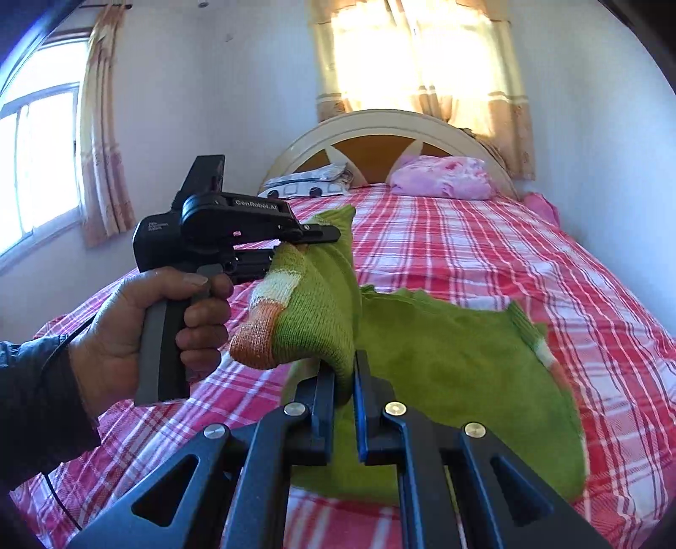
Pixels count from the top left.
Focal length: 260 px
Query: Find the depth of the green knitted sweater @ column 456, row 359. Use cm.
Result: 23.2 centimeters.
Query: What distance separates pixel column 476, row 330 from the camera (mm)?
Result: 270 millimeters.
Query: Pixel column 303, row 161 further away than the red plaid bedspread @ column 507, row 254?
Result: Yes.
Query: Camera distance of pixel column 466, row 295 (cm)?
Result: 35.7 centimeters.
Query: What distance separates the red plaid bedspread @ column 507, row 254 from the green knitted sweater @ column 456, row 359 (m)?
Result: 0.390 meters.
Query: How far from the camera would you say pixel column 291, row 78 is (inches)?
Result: 55.3 inches.
